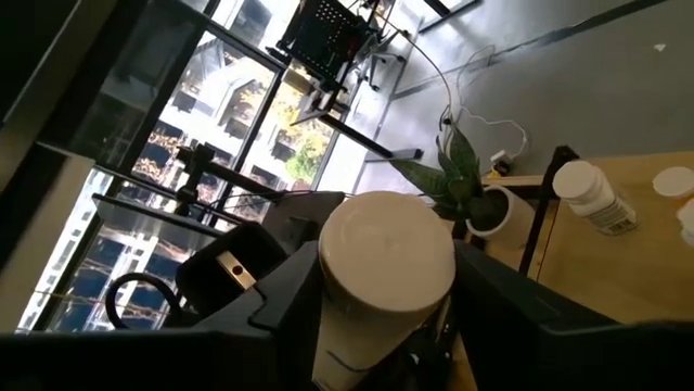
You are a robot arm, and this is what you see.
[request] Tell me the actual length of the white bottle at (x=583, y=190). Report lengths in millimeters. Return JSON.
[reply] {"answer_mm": 92}
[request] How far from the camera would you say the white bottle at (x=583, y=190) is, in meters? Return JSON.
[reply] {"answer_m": 0.32}
